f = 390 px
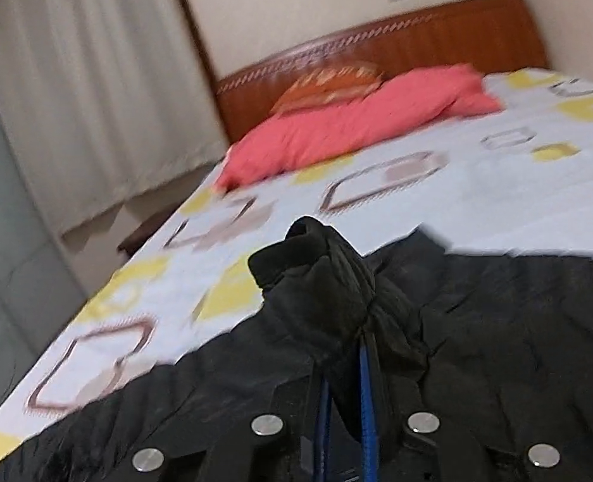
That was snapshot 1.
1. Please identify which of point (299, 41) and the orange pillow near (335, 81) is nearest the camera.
The orange pillow near (335, 81)
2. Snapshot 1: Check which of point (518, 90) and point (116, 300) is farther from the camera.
Point (518, 90)
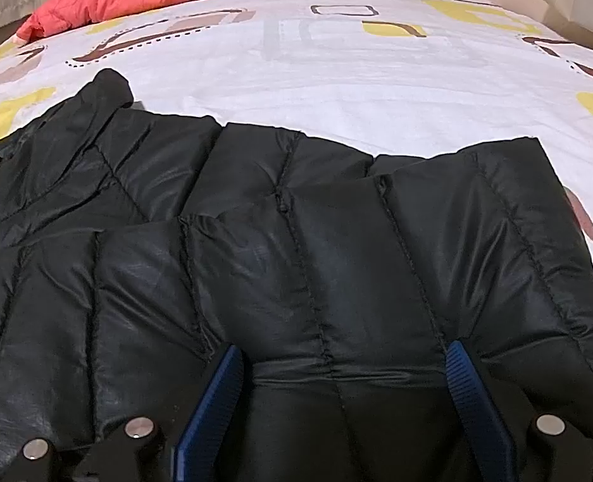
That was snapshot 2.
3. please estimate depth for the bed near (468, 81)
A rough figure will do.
305 mm
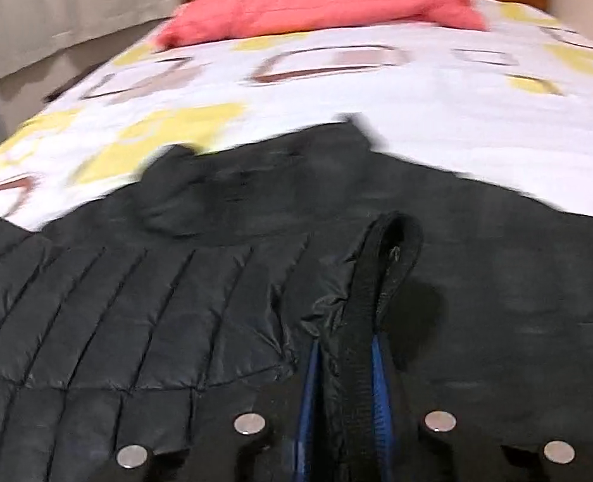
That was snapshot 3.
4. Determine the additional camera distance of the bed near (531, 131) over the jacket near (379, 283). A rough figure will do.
226 mm
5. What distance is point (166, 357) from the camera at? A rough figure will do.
160 mm
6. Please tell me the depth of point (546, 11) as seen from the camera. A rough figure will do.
995 mm
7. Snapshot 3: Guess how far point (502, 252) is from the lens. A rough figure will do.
192 mm
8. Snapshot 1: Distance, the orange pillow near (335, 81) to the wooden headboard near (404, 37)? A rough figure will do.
435 mm
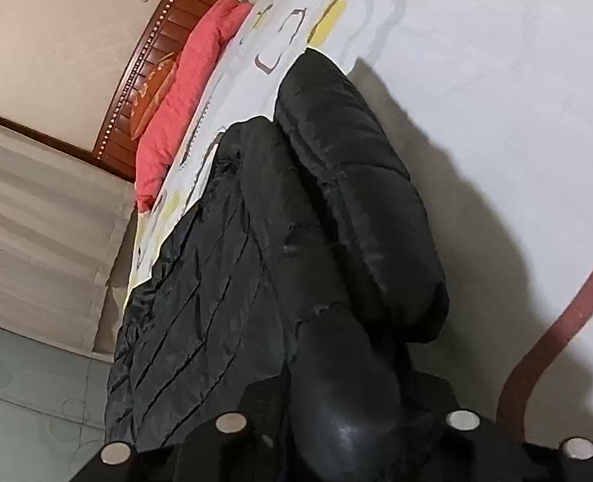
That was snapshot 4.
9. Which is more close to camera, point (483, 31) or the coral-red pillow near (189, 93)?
Point (483, 31)
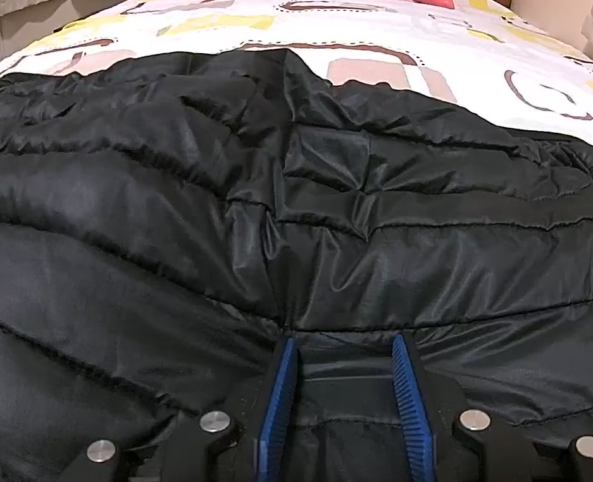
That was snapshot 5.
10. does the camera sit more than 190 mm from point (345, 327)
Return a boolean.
False
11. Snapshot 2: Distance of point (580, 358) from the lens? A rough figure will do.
84 mm
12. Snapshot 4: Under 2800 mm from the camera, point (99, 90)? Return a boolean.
True
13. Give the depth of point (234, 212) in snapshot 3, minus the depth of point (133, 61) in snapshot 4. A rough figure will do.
-1262 mm
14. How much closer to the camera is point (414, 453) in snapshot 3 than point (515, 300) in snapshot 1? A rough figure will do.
203 mm
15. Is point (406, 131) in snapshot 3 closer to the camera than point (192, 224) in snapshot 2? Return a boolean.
False
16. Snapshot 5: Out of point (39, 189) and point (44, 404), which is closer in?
Point (44, 404)
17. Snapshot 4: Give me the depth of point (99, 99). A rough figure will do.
1601 mm
